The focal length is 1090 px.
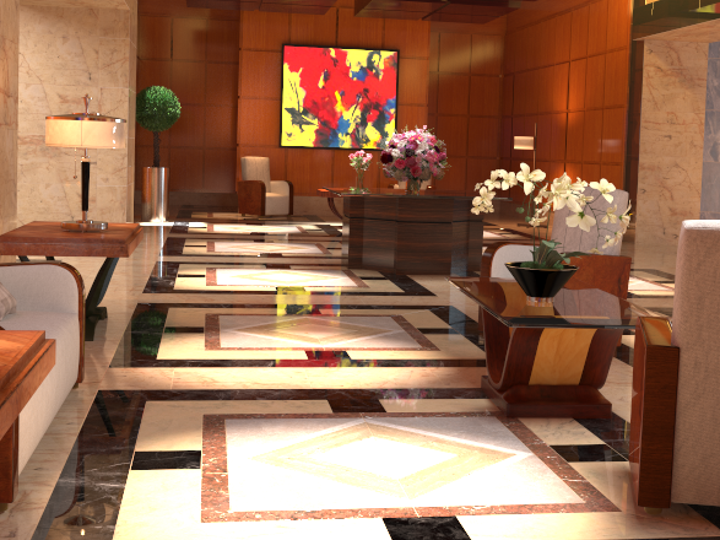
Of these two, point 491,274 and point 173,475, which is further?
point 491,274

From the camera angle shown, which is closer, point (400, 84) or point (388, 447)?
point (388, 447)

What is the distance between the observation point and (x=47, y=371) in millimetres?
2981

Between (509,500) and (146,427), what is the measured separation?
5.18 ft

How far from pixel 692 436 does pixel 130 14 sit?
11.3 metres

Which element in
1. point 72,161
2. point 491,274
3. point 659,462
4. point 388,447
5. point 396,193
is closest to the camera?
point 659,462

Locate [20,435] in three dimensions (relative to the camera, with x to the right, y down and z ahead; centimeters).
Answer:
(-107, 52, 349)

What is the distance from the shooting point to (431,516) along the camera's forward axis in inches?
136

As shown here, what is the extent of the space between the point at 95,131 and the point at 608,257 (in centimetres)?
303

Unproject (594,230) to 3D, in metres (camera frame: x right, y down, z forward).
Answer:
(1.40, -0.24, 6.42)

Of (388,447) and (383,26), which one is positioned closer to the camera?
(388,447)

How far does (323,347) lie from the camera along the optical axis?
20.6 feet

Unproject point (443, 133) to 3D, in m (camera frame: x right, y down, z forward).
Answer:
(1.62, -2.65, 20.90)

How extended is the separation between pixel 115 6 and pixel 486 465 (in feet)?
33.7

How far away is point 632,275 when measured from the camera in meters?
10.6

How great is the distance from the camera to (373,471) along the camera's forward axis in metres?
3.91

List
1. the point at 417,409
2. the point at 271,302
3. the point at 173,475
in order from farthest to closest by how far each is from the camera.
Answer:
the point at 271,302 → the point at 417,409 → the point at 173,475

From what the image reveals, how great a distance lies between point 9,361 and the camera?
266cm

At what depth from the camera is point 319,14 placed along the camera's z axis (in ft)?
56.6

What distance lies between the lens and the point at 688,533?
3.35 metres

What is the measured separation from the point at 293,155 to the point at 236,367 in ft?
42.5

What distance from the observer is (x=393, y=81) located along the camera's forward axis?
1840cm

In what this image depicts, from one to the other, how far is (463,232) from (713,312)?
23.5 ft
